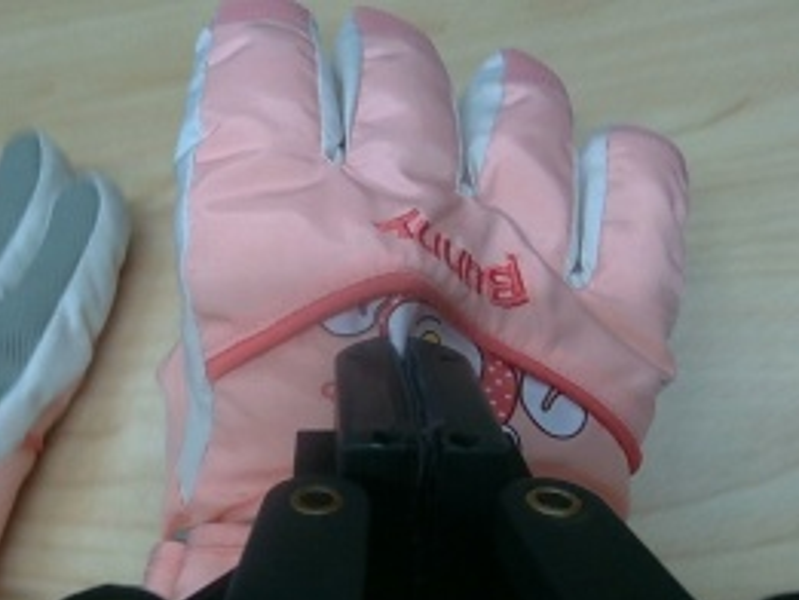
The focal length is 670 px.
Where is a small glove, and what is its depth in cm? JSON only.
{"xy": [396, 215], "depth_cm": 11.6}
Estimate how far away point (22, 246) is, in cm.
20.1
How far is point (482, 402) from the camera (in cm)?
8.8
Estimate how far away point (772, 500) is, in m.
0.144
